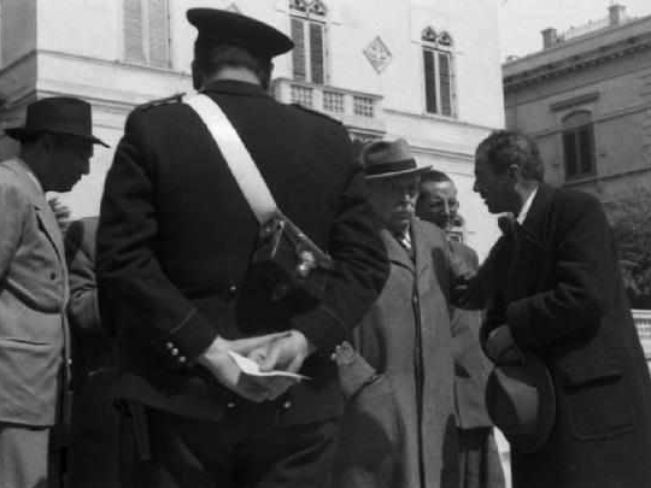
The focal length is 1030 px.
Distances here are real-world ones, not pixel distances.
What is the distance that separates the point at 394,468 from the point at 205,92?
1.88m

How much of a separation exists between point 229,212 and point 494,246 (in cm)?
158

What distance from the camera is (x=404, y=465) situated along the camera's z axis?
13.3 ft

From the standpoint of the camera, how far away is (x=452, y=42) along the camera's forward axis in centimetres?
2657

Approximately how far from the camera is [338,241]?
9.63 feet

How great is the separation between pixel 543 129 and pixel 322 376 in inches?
1384

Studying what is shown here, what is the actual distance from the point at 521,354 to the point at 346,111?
1982 cm

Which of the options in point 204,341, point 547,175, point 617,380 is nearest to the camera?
point 204,341

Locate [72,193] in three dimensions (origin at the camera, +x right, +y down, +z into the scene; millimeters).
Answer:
(-4687, -940, 19176)

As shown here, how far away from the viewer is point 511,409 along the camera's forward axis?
11.8ft

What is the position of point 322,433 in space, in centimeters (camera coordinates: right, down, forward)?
(-1, 51, 279)

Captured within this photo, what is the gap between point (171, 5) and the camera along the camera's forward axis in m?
21.6

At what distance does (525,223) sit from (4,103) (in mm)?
17993

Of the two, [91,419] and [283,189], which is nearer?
[283,189]

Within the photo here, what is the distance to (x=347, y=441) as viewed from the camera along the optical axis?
161 inches

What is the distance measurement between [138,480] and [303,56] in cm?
2154

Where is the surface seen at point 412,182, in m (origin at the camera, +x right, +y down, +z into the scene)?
(0.38, -0.27, 4.48)

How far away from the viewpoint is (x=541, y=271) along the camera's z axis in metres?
3.70

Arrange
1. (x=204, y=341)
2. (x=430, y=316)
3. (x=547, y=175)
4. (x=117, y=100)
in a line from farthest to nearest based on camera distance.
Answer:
(x=547, y=175)
(x=117, y=100)
(x=430, y=316)
(x=204, y=341)

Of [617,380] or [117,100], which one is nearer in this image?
[617,380]

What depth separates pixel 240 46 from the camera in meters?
2.89

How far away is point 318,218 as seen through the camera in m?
2.87
